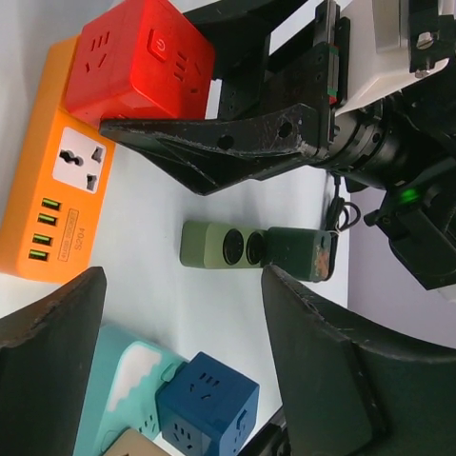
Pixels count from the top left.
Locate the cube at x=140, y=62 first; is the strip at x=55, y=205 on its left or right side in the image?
left
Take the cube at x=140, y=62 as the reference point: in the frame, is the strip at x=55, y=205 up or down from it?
down
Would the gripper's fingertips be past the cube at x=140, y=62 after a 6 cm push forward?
no
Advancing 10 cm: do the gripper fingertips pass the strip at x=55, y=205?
yes
